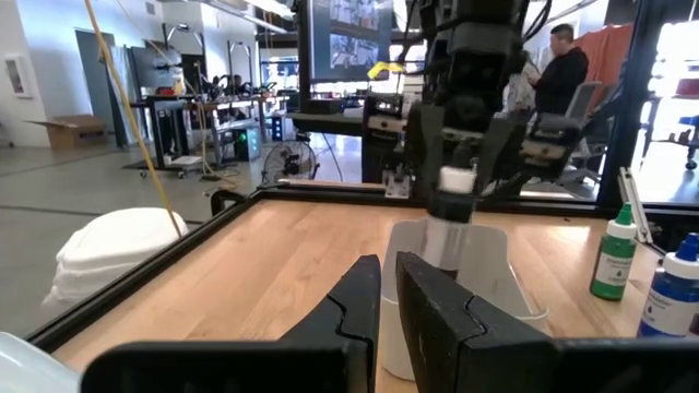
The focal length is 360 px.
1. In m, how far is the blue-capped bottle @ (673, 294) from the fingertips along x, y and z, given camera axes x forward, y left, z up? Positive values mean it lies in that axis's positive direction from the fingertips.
[0.220, -0.291, -0.069]
